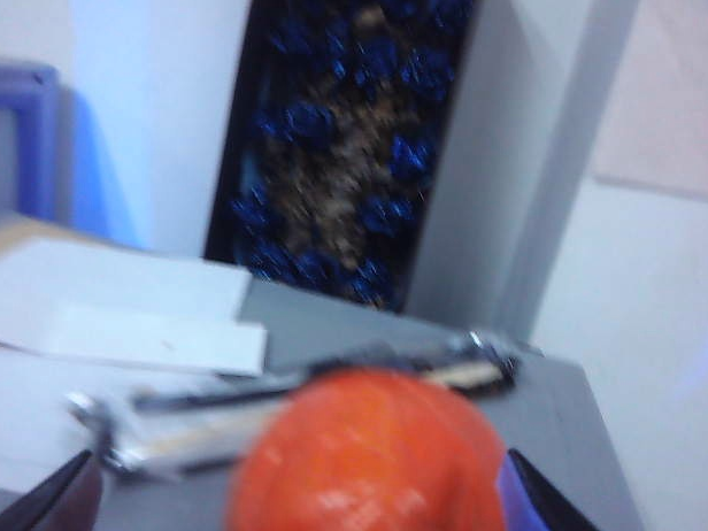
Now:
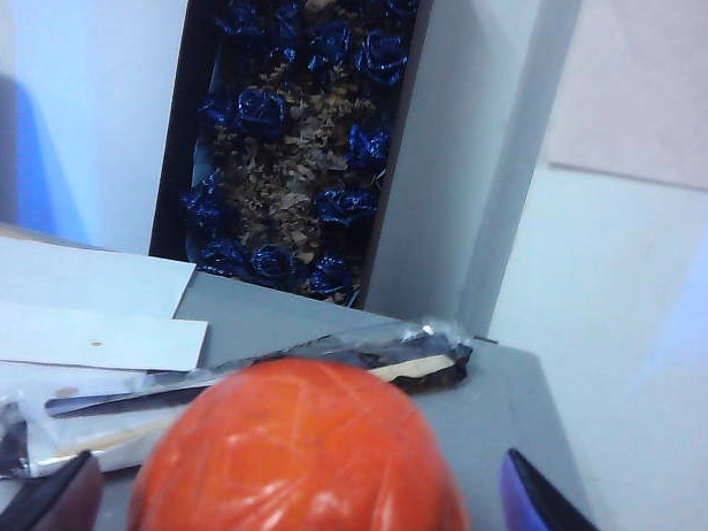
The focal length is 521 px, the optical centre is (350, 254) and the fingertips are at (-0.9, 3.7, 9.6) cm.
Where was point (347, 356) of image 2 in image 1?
[403, 367]
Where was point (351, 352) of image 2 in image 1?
[406, 363]
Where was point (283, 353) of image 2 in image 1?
[340, 360]
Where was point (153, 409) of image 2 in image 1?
[229, 410]
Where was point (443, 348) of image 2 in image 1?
[492, 361]
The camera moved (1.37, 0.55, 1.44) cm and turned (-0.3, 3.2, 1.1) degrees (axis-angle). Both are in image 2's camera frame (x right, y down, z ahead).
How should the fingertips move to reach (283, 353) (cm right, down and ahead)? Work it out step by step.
Same point in image 1: (340, 360)
Lens distortion: small
Corrected for the turn = (340, 360) rotated by (0.3, -3.2, -1.1) degrees = (313, 358)
Disparity in x = 313 - 283 = 30 px
Pixels from centre = 313 - 350 = -37 px
Depth = (focal length * move right - pixels from centre * move ahead) / disparity = (521 * 1.37 - (-37) * 1.44) / 30 = (713.77 - (-53.28)) / 30 = 767.05 / 30 = 25.6 cm
Right of the camera = (x - centre x) * depth / focal length = (283 - 350) * 25.6 / 521 = -3.3 cm
Down from the camera = (y - centre y) * depth / focal length = (353 - 254) * 25.6 / 521 = 4.9 cm
Offset = (right, down, depth) - fingertips = (-3.3, 4.9, 25.6) - (-0.9, 3.7, 9.6) = (-2.4, 1.2, 16.0) cm
Between the fingers? no
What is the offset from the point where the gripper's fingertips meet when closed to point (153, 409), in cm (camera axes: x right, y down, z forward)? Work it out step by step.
Same point in image 1: (229, 410)
Lens distortion: small
Corrected for the turn = (229, 410) rotated by (0.3, -3.2, -1.1) degrees = (201, 412)
Disparity in x = 201 - 153 = 48 px
Pixels from centre = 201 - 350 = -149 px
Depth = (focal length * move right - pixels from centre * move ahead) / disparity = (521 * 1.37 - (-149) * 1.44) / 48 = (713.77 - (-214.56)) / 48 = 928.33 / 48 = 19.3 cm
Right of the camera = (x - centre x) * depth / focal length = (153 - 350) * 19.3 / 521 = -7.3 cm
Down from the camera = (y - centre y) * depth / focal length = (409 - 254) * 19.3 / 521 = 5.7 cm
Offset = (right, down, depth) - fingertips = (-7.3, 5.7, 19.3) - (-0.9, 3.7, 9.6) = (-6.4, 2.0, 9.7) cm
Between the fingers? no
